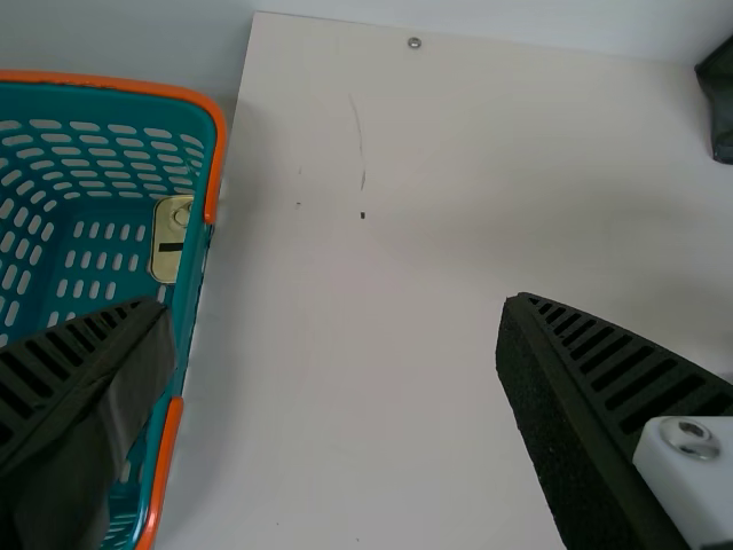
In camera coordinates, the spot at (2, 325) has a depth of 17 inches.
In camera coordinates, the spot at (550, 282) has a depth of 16 inches.
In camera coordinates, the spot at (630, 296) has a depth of 16 inches.
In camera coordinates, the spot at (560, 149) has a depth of 17 inches.
